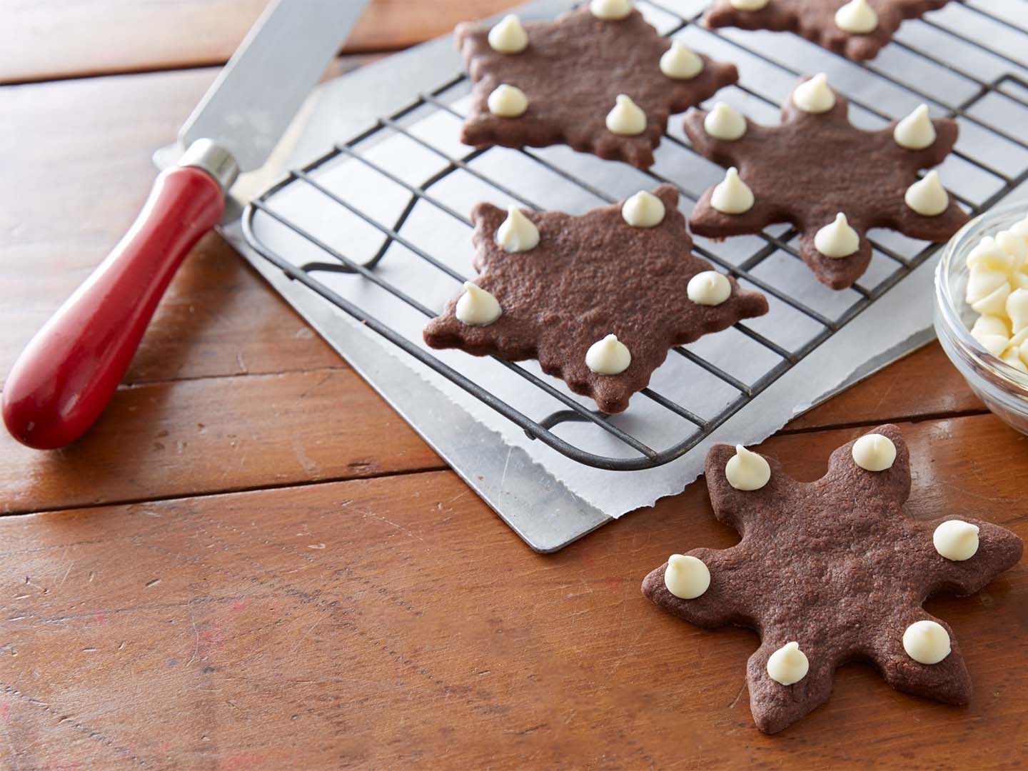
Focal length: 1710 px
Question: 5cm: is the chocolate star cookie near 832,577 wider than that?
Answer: yes

